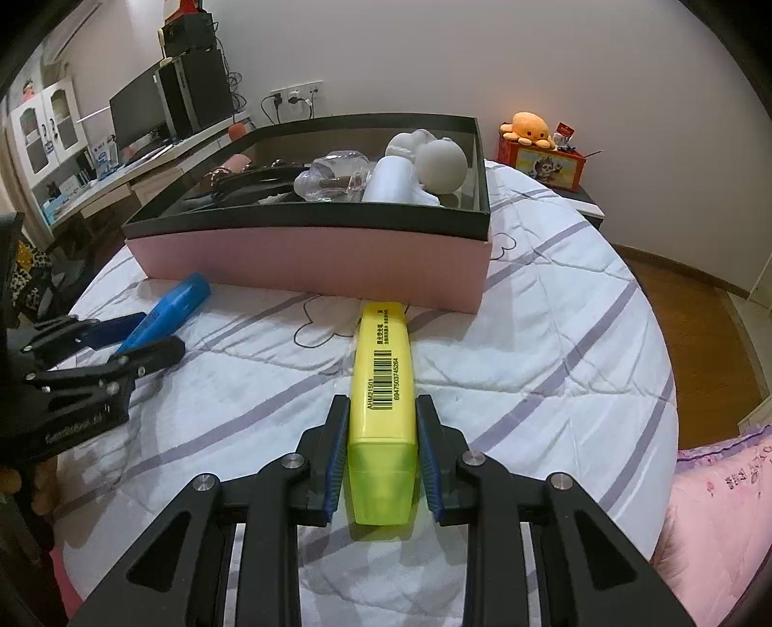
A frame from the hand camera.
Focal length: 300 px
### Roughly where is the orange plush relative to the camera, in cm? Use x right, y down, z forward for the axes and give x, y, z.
51.3, -70.5, 77.3

